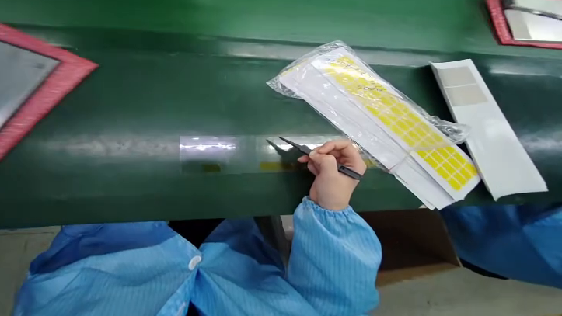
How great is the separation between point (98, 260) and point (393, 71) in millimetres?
620

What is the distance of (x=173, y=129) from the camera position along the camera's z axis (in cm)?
30.8

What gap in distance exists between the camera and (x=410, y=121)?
427mm

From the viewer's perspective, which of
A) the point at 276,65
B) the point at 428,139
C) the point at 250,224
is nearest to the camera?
the point at 276,65

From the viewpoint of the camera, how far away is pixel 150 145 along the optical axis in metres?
0.30

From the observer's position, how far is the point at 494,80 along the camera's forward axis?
523 mm

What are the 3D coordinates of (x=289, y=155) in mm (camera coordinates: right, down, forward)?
(10, -7, 367)

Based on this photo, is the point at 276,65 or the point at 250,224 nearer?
the point at 276,65

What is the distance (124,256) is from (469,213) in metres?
0.73

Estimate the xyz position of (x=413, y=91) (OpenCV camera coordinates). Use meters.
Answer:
(0.231, -0.160, 0.461)

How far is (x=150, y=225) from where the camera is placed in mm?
368

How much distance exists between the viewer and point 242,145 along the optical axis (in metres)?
0.34

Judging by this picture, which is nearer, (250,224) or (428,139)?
(428,139)

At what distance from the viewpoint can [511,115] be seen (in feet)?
1.73

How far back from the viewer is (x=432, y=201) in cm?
44.1

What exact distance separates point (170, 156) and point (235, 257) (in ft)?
0.79

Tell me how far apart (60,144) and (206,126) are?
0.622 feet

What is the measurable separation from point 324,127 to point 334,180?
0.12 m

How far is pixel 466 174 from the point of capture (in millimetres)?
459

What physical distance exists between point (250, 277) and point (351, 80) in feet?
1.40

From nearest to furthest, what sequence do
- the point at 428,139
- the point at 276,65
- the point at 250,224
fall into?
the point at 276,65, the point at 428,139, the point at 250,224

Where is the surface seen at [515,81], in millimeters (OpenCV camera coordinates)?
(432, -198, 524)
